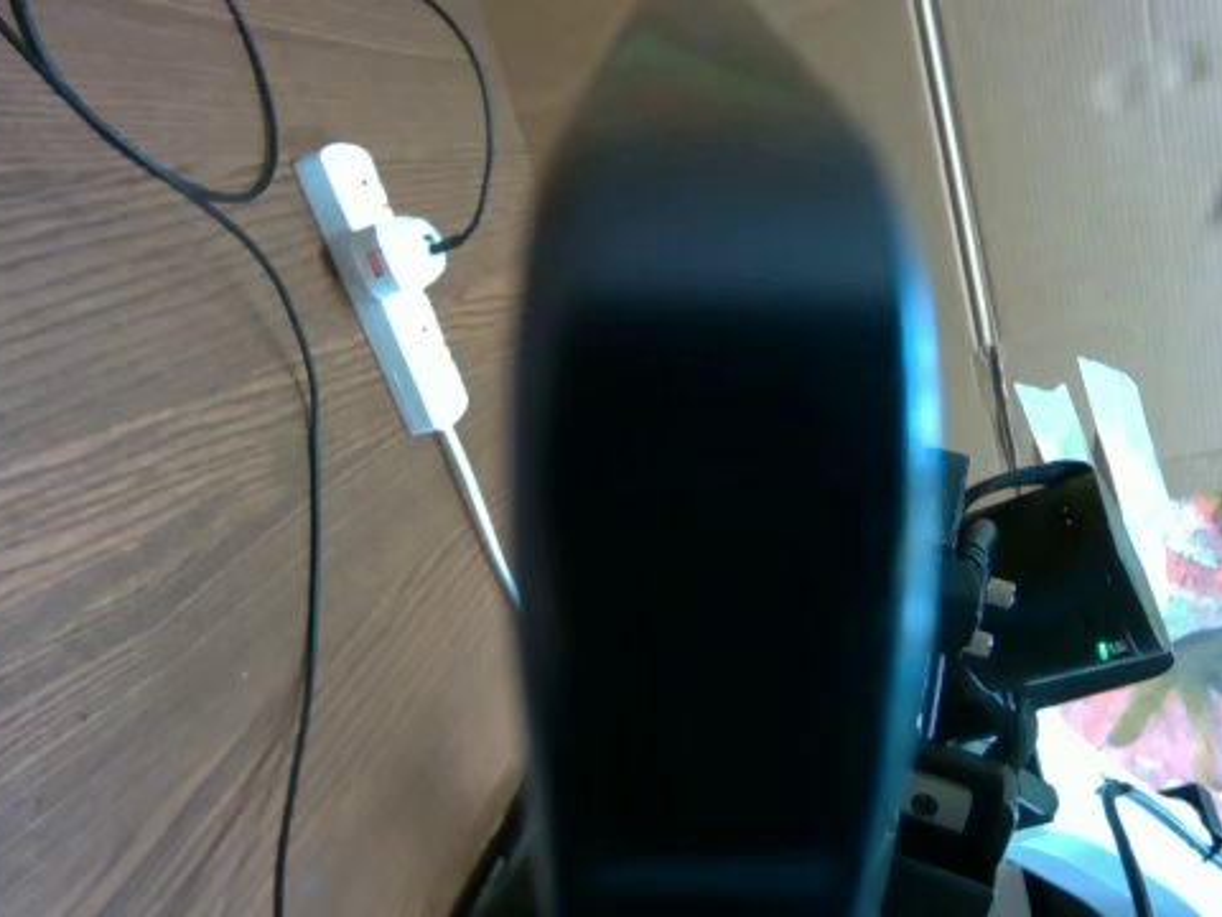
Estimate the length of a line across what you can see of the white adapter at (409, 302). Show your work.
True size ≈ 20.7 cm
Opposite edges: (340, 143), (460, 419)
Size in the image = √((460 − 340)² + (419 − 143)²) = 301 px
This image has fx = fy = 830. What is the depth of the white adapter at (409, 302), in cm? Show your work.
Distance = focal length × true size / size in the image = 830 × 20.7 / 301 = 57.1 cm
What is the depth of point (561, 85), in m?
0.898
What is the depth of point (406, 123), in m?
0.694
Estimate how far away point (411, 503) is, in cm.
59.8
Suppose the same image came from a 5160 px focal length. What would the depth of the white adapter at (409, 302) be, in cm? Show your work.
Distance = focal length × true size / size in the image = 5160 × 20.7 / 301 = 354.9 cm
